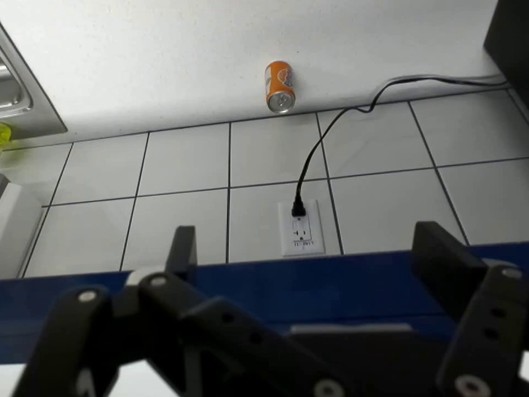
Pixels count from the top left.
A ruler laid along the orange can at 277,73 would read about 10.6 cm.
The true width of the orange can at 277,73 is 5.1 cm.
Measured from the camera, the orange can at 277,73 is 80.0 cm away.
